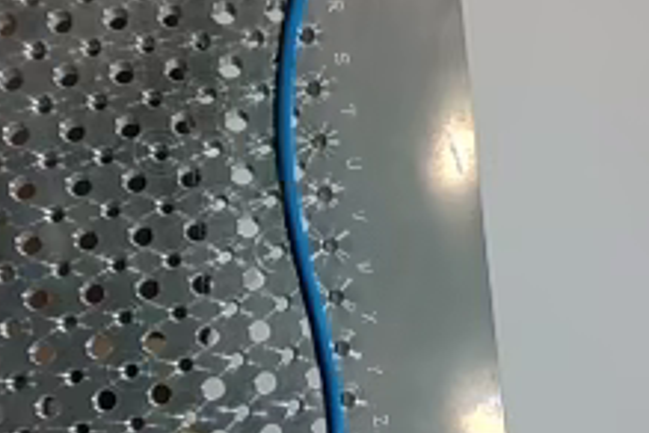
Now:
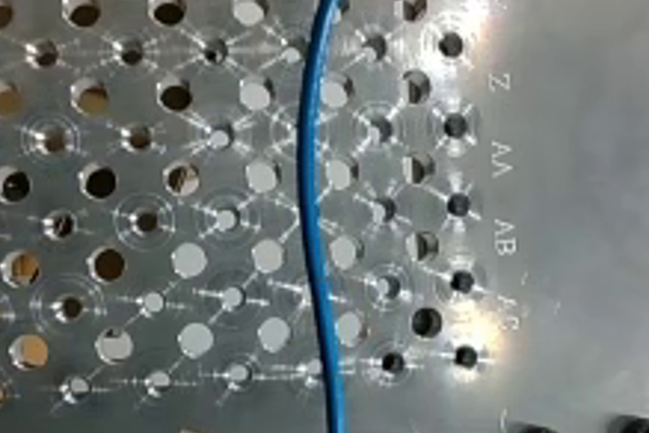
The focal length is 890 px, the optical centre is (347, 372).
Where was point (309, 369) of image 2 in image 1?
out of view
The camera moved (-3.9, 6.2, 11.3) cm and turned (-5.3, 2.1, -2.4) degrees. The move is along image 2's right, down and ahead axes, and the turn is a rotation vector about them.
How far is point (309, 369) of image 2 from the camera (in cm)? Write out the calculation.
Same point in image 1: out of view, so can't triangulate
Depth by eye ≈ 23.1 cm
